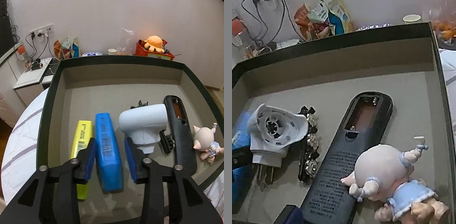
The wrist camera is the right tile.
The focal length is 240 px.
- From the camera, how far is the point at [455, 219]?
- Somewhere near 105mm.
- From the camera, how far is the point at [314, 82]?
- Somewhere near 327mm.
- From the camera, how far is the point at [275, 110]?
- Somewhere near 231mm.
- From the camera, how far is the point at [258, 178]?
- Somewhere near 238mm.
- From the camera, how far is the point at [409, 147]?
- Somewhere near 207mm.
